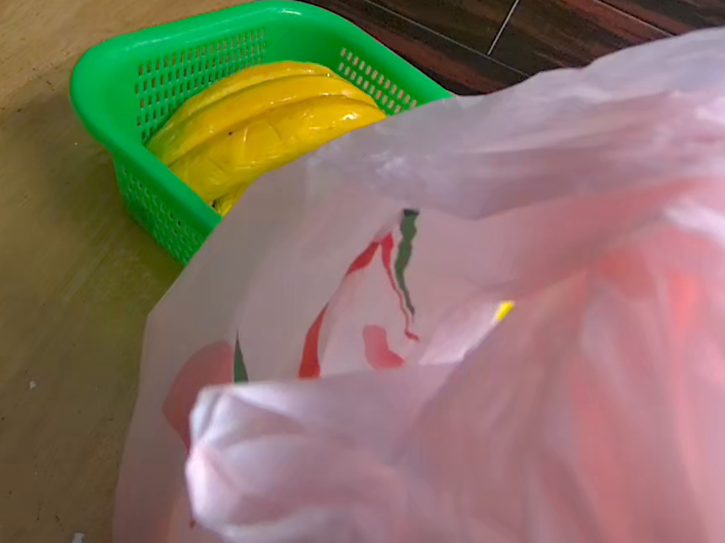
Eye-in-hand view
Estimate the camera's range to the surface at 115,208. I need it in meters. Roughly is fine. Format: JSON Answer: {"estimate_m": 0.40}
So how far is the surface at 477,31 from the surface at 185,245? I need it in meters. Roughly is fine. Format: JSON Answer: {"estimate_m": 0.47}
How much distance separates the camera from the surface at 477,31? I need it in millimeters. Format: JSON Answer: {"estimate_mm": 664}
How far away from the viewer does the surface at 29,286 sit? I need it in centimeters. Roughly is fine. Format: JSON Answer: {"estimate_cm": 35}
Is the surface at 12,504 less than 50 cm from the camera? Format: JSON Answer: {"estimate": true}
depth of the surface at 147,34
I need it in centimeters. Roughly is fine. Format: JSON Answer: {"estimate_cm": 37}
